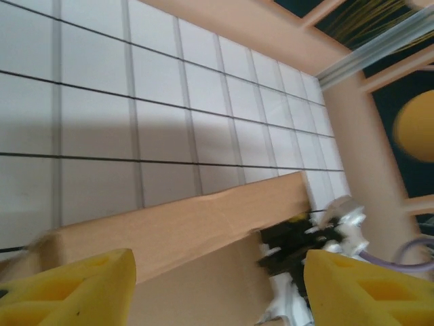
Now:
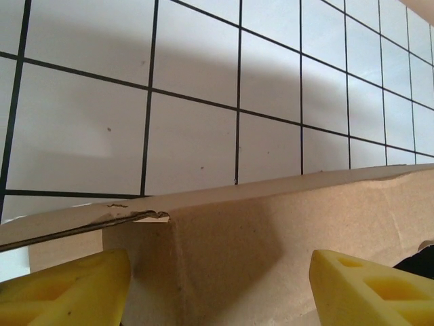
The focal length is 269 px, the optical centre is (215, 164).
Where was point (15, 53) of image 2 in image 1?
out of view
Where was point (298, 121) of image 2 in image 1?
[194, 161]
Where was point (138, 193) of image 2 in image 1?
hidden
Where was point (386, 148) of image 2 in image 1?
[278, 170]
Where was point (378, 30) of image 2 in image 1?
[256, 81]
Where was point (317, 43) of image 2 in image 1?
[204, 99]
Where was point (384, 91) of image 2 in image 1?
[268, 126]
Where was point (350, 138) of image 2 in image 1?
[243, 167]
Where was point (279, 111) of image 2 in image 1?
[176, 156]
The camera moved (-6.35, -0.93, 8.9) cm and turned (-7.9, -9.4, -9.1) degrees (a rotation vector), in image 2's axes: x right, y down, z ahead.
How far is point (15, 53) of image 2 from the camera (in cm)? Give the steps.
Same point in image 1: out of view, so can't triangulate
Depth ≈ 19.9 cm
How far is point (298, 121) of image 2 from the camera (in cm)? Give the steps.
Same point in image 1: (194, 161)
Lens distortion: small
Without the rotation = (194, 161) rotated by (7.9, 9.4, 9.1) degrees = (242, 124)
Shift in x = 242 - 298 = -56 px
Pixels from centre = 242 - 215 = 27 px
Depth = (focal length · move right - pixels from centre · move ahead) / shift = (269 · (-6.35) - 27 · 8.9) / (-56) = (-1708.15 - 240.3) / (-56) = -1948.45 / (-56) = 34.8 cm
